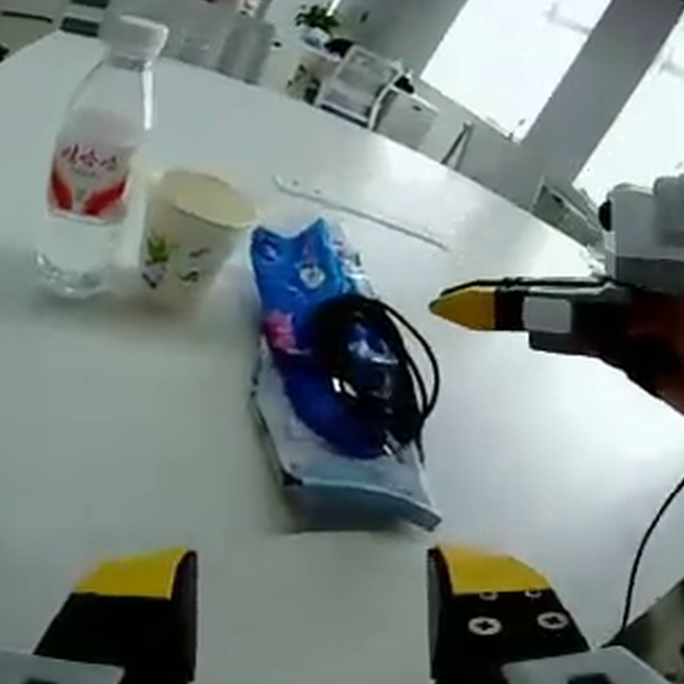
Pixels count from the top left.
**If arms enter from the left and right edges of the photo and the nearer arm always does the grasp, should the left arm take the paper cup?**
yes

**Would a person facing the camera see the blue tissue pack to the left of the paper cup?**
yes

